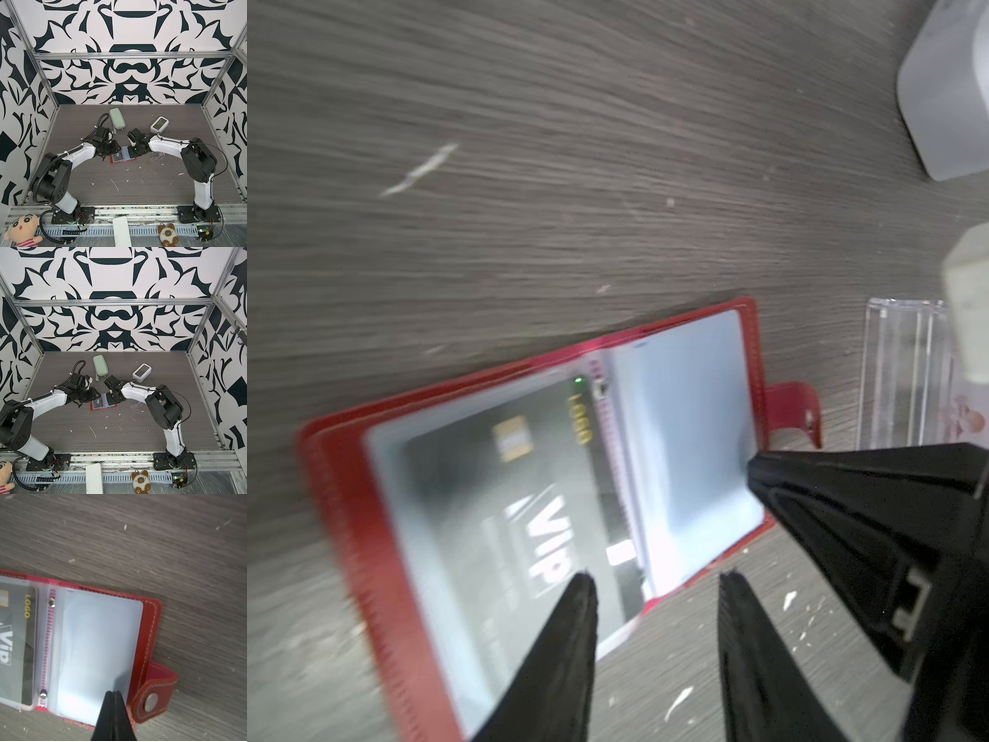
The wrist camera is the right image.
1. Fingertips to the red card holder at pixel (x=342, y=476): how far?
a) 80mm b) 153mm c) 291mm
a
